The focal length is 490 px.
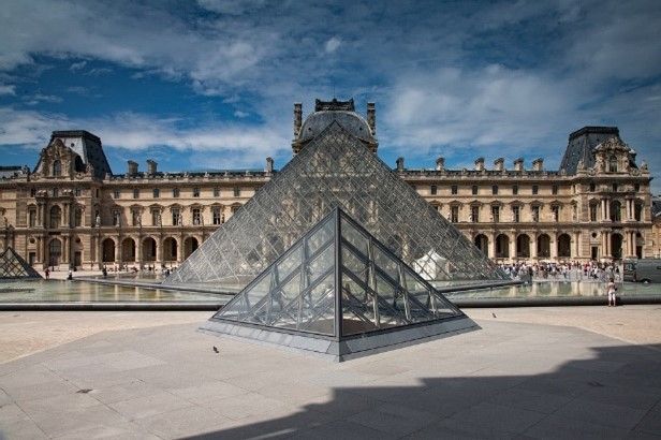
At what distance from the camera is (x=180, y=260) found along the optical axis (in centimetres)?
5081

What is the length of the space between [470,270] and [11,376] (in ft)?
59.7

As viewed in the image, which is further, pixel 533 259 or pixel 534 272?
pixel 533 259

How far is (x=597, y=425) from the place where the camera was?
454 centimetres

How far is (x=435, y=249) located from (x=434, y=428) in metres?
16.7

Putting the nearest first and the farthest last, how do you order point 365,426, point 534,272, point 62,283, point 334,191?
point 365,426 → point 334,191 → point 62,283 → point 534,272

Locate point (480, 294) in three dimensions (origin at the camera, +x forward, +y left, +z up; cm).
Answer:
(1797, -552, -275)

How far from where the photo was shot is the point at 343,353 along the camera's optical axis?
24.3 ft

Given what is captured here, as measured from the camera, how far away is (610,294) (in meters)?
15.3

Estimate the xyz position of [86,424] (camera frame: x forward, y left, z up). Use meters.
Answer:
(4.70, 2.35, -1.97)

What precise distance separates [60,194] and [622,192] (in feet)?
189

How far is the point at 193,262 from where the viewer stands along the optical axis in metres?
22.4

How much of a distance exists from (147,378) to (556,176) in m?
53.3

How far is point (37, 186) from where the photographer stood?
1976 inches

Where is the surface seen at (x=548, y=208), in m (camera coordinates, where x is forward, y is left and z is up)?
(52.12, -23.37, 1.21)

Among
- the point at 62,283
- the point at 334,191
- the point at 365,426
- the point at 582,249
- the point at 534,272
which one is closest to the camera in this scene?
the point at 365,426

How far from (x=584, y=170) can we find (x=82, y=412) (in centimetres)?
5448

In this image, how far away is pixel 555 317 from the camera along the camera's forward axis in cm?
1283

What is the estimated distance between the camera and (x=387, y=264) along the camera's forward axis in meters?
9.53

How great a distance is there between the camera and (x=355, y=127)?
50.9 metres

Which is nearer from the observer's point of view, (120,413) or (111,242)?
(120,413)

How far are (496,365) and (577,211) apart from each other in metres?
49.5

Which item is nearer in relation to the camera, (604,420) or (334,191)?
(604,420)
